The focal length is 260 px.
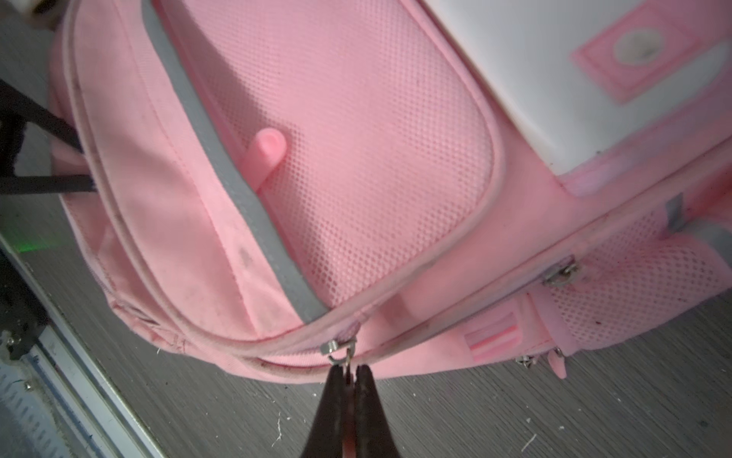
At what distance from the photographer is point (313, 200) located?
0.09 meters

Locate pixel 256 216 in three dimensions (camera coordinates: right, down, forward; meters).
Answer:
(-0.033, -0.004, 0.089)

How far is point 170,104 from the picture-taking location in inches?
4.27

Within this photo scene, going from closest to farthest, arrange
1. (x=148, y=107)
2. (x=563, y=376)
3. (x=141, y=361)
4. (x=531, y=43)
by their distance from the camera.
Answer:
(x=531, y=43) → (x=148, y=107) → (x=563, y=376) → (x=141, y=361)

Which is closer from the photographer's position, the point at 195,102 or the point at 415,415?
the point at 195,102

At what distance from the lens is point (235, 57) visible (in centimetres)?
10.4

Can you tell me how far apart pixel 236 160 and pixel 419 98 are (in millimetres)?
70

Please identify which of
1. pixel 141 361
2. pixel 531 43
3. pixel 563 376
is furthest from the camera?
pixel 141 361

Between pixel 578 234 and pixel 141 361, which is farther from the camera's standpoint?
pixel 141 361

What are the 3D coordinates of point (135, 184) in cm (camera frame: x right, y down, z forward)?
(-9.3, -1.8, 11.0)

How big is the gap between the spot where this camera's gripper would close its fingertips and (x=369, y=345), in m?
0.01

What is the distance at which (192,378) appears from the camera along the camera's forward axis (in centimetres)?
24.9

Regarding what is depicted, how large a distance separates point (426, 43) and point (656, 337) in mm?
228

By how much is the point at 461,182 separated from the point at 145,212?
0.12 m

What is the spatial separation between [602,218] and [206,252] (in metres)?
0.15

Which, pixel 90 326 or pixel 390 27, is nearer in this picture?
pixel 390 27

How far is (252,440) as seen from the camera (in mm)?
237

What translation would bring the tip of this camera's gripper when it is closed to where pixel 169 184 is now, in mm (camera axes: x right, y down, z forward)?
(-77, -69, 15)

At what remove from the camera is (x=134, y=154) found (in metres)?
0.11

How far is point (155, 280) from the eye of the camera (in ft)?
0.34

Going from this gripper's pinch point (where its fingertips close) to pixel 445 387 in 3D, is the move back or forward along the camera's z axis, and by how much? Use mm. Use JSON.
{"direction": "forward", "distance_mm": 103}

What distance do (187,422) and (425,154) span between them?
1.047ft

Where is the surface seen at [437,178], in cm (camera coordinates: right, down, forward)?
(2.8, -1.6, 8.5)

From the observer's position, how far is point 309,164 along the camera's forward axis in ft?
0.30

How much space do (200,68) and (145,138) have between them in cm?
3.8

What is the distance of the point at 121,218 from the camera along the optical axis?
10.8 cm

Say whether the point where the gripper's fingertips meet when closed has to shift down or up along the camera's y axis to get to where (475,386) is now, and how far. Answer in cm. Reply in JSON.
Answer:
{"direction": "down", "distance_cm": 6.0}
